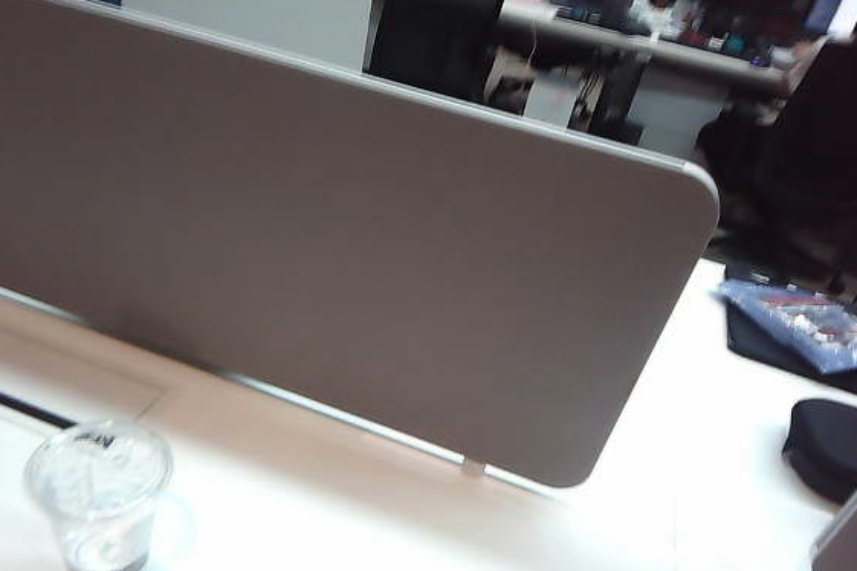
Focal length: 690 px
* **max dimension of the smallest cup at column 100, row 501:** 12 cm
